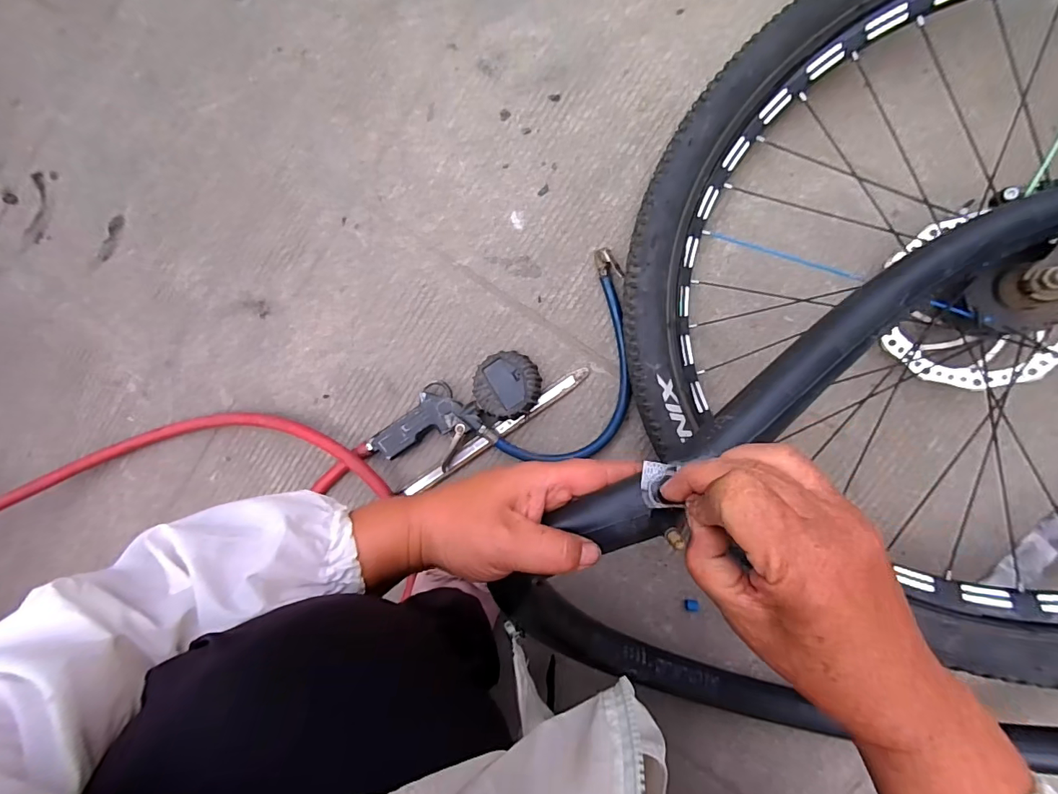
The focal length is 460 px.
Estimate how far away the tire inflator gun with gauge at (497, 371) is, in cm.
49.3
